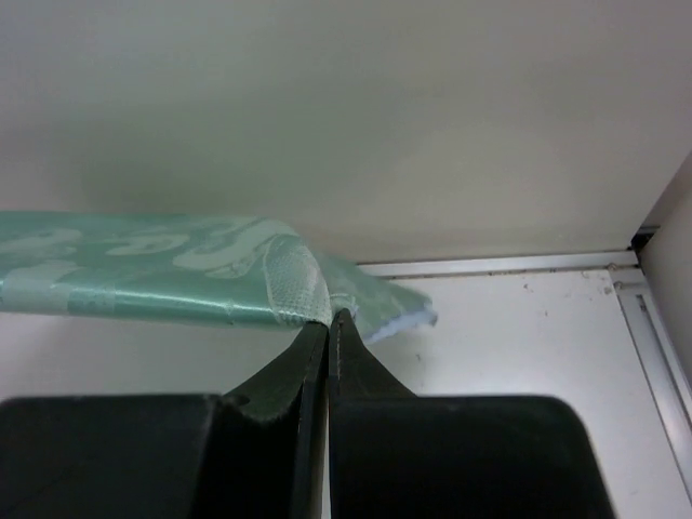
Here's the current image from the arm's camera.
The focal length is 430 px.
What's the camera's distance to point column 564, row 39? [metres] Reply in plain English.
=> Looks like 0.367 meters.
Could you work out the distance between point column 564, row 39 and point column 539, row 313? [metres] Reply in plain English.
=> That's roughly 0.325 meters.
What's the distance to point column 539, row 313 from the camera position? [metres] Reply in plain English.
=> 0.554 meters or so.
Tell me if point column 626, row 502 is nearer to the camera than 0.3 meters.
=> no
